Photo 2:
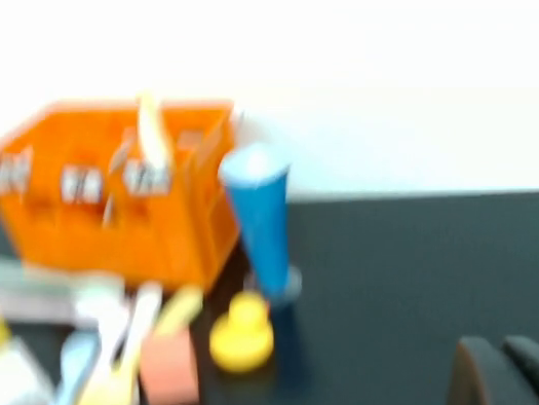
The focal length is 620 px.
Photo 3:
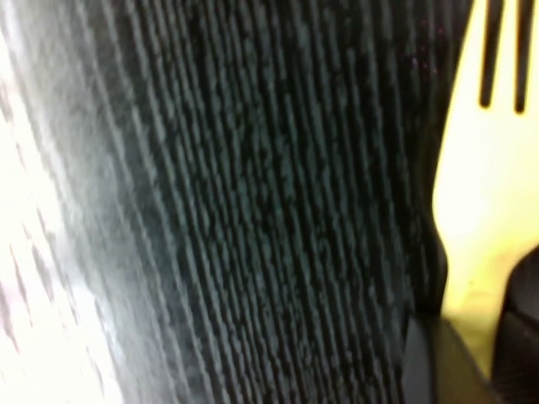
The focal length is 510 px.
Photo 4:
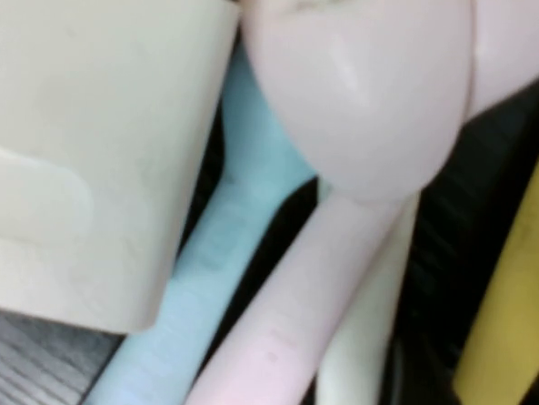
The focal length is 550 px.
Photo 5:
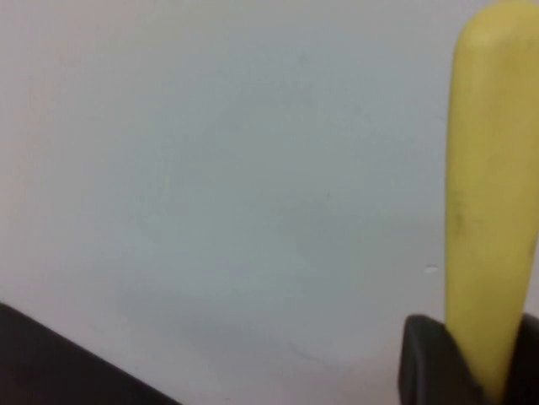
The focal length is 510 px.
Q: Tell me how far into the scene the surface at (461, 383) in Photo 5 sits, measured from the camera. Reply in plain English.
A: That's 86mm.
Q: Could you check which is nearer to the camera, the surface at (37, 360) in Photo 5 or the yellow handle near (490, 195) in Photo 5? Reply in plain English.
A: The yellow handle near (490, 195) in Photo 5 is nearer.
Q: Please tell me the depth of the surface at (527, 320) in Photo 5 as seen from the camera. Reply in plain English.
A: I'd estimate 110mm.
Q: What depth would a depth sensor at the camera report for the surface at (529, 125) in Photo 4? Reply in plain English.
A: 123mm or so.
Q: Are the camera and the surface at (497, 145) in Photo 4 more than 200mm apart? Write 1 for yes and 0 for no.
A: 0
